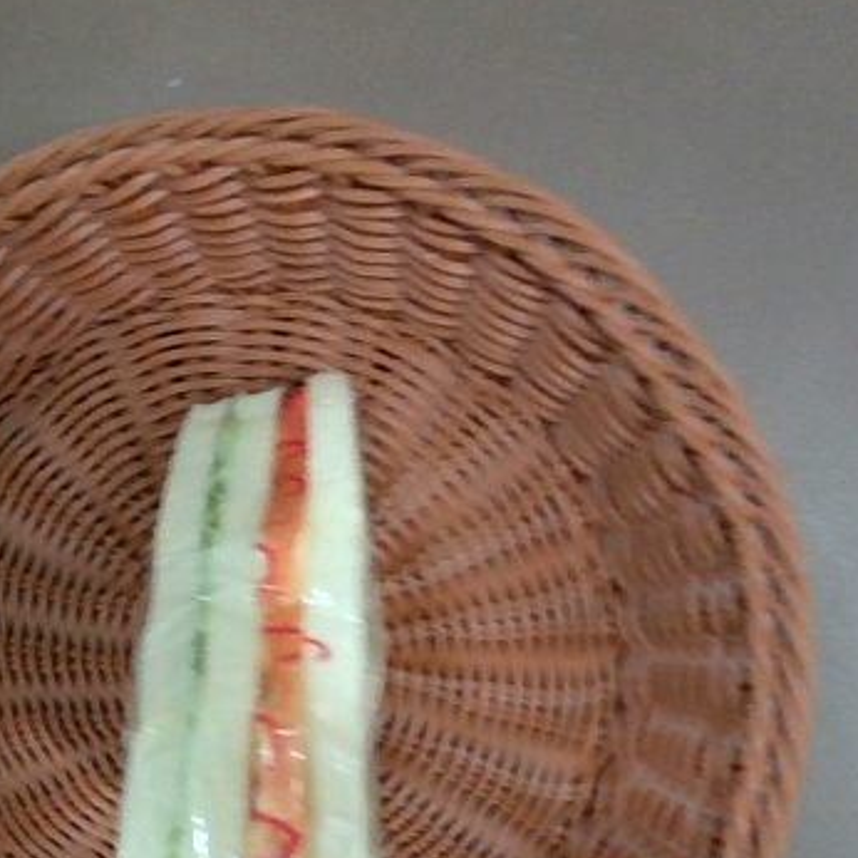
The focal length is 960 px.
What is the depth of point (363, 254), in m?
0.255
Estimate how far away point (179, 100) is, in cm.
28.8
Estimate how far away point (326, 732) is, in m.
0.205
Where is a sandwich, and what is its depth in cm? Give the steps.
Location: (251, 688)
Edges: (134, 690), (377, 694)
Size in pixels = √((377 - 134)² + (694 - 690)²) = 243 px
Actual size ≈ 5.4 cm
Distance from the camera = focal length × actual size / size in pixels = 960 × 5.4 / 243 = 21.3 cm
